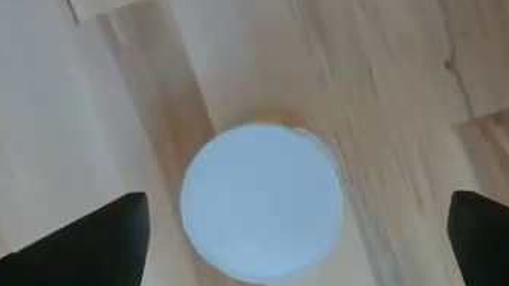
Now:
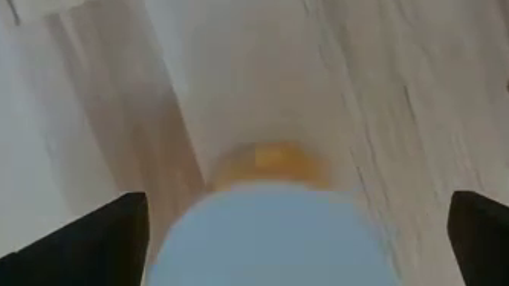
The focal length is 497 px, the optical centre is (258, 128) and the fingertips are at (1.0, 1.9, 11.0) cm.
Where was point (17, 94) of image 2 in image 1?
[76, 76]
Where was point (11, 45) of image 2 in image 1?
[71, 39]
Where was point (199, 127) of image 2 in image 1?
[215, 101]
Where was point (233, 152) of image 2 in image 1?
[240, 119]
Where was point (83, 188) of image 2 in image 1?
[127, 151]
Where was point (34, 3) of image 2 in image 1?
[88, 6]
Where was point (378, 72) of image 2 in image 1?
[348, 56]
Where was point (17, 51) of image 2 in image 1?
[76, 44]
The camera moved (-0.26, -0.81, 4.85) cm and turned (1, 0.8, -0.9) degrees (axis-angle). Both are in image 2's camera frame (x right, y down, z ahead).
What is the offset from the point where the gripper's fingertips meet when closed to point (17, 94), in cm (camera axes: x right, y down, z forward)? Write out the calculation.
In image 1: (76, 76)
Lens distortion: small
Corrected for the turn = (76, 76) rotated by (-1, -0.8, 0.9) degrees = (69, 82)
Shift in x = 69 − 17 = 52 px
Pixels from centre = 69 − 258 = -189 px
Depth = (focal length × move right − pixels from centre × move ahead) / shift = (497 × (-0.26) − (-189) × 4.85) / 52 = (-129.22 − (-916.65)) / 52 = 787.43 / 52 = 15.1 cm
Right of the camera = (x − centre x) × depth / focal length = (17 − 258) × 15.1 / 497 = -7.3 cm
Down from the camera = (y − centre y) × depth / focal length = (94 − 128) × 15.1 / 497 = -1.0 cm
From the fingertips = (right, down, depth) − fingertips = (-7.3, -1.0, 15.1) − (1.0, 1.9, 11.0) = (-8.3, -2.9, 4.1) cm
Between the fingers? no
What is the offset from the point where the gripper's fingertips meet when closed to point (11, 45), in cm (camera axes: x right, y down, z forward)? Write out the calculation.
In image 1: (71, 39)
Lens distortion: small
Corrected for the turn = (71, 39) rotated by (-1, -0.8, 0.9) degrees = (65, 44)
Shift in x = 65 − 11 = 54 px
Pixels from centre = 65 − 258 = -193 px
Depth = (focal length × move right − pixels from centre × move ahead) / shift = (497 × (-0.26) − (-193) × 4.85) / 54 = (-129.22 − (-936.05)) / 54 = 806.83 / 54 = 14.9 cm
Right of the camera = (x − centre x) × depth / focal length = (11 − 258) × 14.9 / 497 = -7.4 cm
Down from the camera = (y − centre y) × depth / focal length = (45 − 128) × 14.9 / 497 = -2.5 cm
From the fingertips = (right, down, depth) − fingertips = (-7.4, -2.5, 14.9) − (1.0, 1.9, 11.0) = (-8.4, -4.4, 3.9) cm
Between the fingers? no
